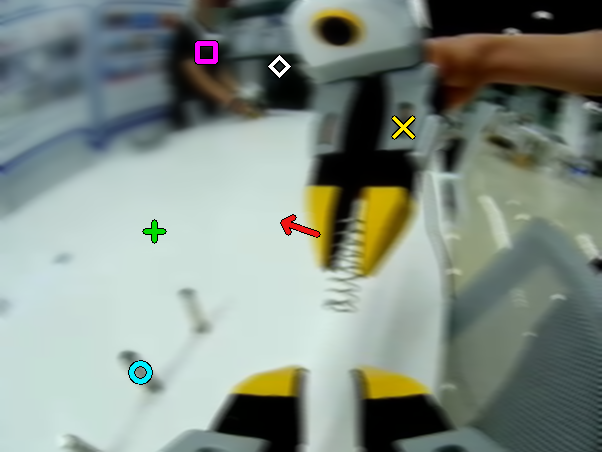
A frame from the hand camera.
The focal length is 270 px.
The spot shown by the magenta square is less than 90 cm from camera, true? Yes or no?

no

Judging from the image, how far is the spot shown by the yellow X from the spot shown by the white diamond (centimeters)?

420.7

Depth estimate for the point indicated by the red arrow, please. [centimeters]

46.1

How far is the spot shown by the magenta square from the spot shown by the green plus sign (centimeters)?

126.3

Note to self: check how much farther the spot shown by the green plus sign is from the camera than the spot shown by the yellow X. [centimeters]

30.1

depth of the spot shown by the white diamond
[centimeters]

361.6

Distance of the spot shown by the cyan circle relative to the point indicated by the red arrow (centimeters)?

32.7

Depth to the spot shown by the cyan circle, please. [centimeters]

18.1

